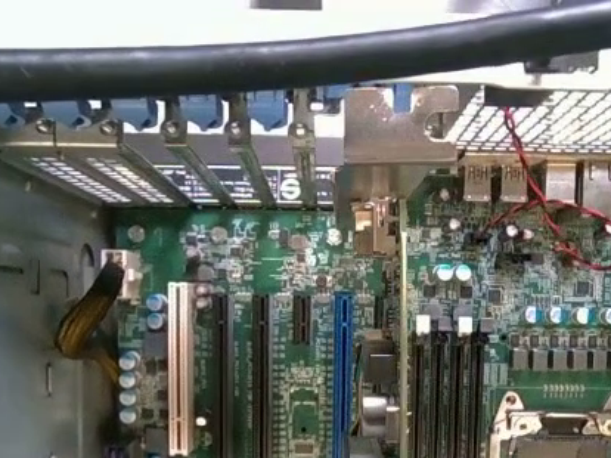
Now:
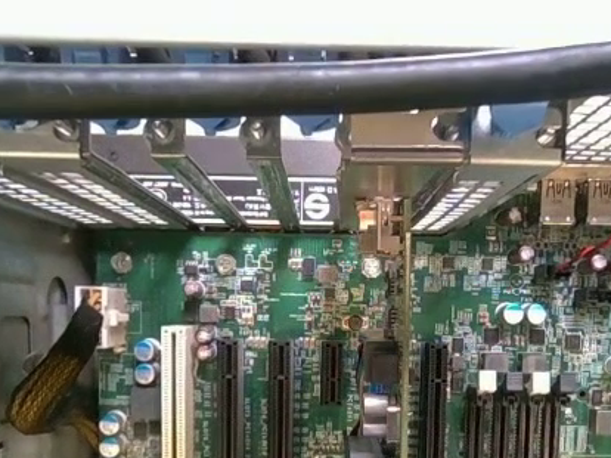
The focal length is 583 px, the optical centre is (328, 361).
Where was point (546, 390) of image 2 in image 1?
[469, 331]
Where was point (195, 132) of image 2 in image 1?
[194, 130]
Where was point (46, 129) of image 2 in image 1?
[95, 128]
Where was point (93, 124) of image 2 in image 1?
[127, 124]
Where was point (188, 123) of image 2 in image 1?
[189, 123]
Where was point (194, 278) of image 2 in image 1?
[193, 246]
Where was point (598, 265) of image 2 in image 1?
[510, 233]
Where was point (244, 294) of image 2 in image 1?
[233, 259]
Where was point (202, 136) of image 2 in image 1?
[199, 133]
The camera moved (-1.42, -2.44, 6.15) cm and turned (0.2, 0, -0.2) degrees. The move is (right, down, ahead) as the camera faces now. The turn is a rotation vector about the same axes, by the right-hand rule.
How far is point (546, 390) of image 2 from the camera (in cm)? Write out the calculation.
Match in image 1: (469, 331)
Lens distortion: small
With the camera's turn undone = (469, 331) rotated by (-0.2, 0, 0.2) degrees = (469, 334)
Shift in x = 469 - 546 = -77 px
Pixels from centre = 469 - 328 = 141 px
Depth = (focal length * move right - pixels from centre * move ahead) / shift = (583 * (-1.42) - 141 * 6.15) / (-77) = (-827.86 - 867.15) / (-77) = -1695.01 / (-77) = 22.0 cm
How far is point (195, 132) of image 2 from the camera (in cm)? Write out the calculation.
Match in image 1: (194, 130)
Lens distortion: small
With the camera's turn undone = (194, 130) rotated by (-0.2, 0, 0.2) degrees = (195, 132)
Shift in x = 195 - 195 = 0 px, too small to triangulate
Depth by eye ~ 12.1 cm
